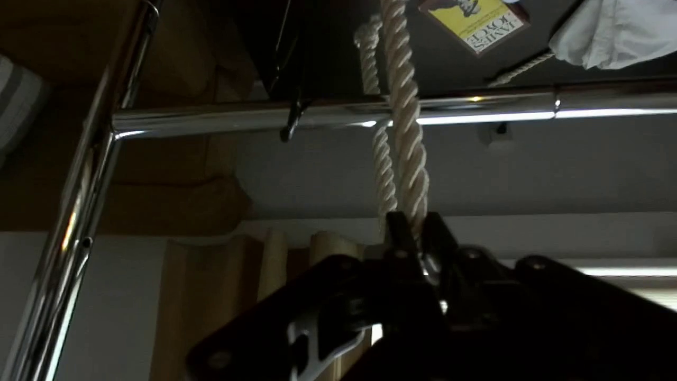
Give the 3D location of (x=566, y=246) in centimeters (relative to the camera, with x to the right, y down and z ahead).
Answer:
(57.0, 13.7, 98.4)

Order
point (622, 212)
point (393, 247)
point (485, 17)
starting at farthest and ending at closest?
1. point (622, 212)
2. point (485, 17)
3. point (393, 247)

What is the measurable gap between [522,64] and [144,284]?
1138mm

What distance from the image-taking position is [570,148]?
1.072 meters

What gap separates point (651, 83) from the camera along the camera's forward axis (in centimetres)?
22.7

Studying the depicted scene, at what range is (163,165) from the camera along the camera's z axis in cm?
87.4

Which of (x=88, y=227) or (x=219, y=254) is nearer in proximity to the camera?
(x=88, y=227)

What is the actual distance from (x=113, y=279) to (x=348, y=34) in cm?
99.4

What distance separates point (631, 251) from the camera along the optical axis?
956mm

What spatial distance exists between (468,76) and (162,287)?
2.960 ft

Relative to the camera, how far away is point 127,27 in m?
0.309

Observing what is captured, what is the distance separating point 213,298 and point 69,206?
776mm

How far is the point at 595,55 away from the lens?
0.684m

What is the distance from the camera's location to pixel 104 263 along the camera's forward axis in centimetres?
119.1

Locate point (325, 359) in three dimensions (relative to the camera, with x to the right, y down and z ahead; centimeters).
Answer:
(-0.5, 4.8, 11.1)

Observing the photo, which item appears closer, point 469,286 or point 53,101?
point 469,286

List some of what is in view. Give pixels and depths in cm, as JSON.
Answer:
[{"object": "bottom rod", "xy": [338, 113], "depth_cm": 24.3}]

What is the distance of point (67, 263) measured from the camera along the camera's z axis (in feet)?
0.815
